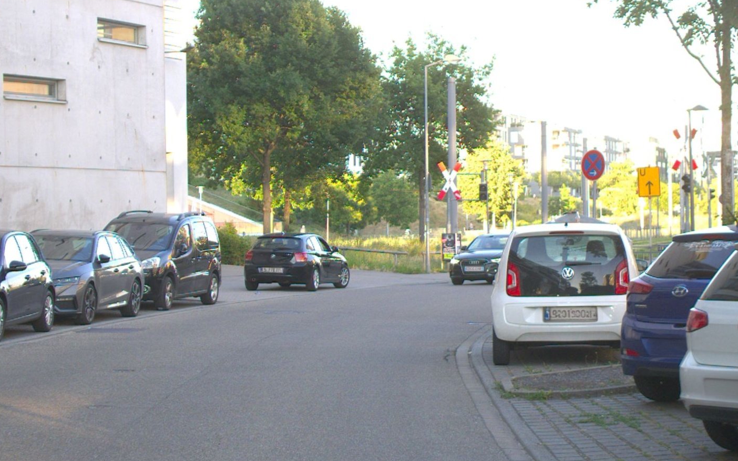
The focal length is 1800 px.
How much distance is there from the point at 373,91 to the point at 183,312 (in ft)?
120

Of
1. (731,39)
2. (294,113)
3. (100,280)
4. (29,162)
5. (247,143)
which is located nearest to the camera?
(731,39)

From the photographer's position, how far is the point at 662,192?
44518 mm

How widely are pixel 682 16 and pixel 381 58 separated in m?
51.5

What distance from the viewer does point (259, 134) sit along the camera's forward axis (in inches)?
2574

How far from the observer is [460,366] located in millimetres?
19502

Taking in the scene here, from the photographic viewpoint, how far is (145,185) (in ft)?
139

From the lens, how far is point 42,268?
79.9 feet

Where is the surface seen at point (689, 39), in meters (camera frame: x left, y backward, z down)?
(-3.12, -17.59, -1.85)

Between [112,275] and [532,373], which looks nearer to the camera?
[532,373]

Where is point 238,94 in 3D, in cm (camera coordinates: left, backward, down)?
(471, -6485, -485)

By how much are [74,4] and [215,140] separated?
84.9 feet

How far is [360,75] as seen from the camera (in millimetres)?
67065

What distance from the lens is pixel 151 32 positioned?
43.4 m

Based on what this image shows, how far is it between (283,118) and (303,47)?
2.67 meters

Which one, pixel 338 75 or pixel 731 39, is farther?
pixel 338 75

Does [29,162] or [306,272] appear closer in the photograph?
[29,162]

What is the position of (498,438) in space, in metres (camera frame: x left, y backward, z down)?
(-0.97, -13.50, 1.55)

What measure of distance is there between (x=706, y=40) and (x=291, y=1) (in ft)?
164

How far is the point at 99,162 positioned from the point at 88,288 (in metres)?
13.7

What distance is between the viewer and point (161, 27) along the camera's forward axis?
4331 centimetres

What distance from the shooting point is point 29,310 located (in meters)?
23.9

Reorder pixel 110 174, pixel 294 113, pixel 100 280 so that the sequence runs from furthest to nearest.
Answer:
1. pixel 294 113
2. pixel 110 174
3. pixel 100 280
